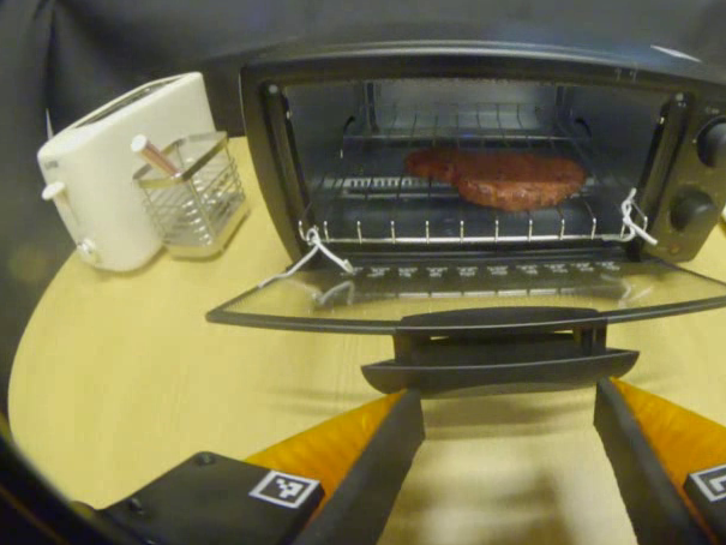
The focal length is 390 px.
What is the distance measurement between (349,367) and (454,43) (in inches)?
9.95

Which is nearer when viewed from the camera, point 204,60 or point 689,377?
point 689,377

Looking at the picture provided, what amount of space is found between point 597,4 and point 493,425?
0.656 metres

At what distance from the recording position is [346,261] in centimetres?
32.0

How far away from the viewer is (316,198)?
31.2cm

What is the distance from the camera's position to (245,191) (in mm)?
512

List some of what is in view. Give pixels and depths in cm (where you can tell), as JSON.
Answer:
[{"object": "wire holder", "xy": [193, 195]}, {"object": "white toaster", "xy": [114, 180]}, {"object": "door handle", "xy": [498, 363], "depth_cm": 14.2}, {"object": "black electric oven", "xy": [498, 141]}]

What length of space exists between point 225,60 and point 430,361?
64.8cm

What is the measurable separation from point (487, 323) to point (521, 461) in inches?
4.82

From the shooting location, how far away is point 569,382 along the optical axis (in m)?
0.137

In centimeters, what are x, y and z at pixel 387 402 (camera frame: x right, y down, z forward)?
(0.6, 5.7, 14.3)

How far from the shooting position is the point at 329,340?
0.972 ft

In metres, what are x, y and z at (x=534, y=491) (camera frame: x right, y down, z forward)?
(0.082, 0.151, 0.176)

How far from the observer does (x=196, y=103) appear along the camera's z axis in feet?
1.420

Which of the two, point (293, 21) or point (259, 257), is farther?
point (293, 21)

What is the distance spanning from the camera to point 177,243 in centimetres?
39.2

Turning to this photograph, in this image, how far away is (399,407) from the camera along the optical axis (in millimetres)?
136

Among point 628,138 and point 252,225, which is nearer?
point 628,138
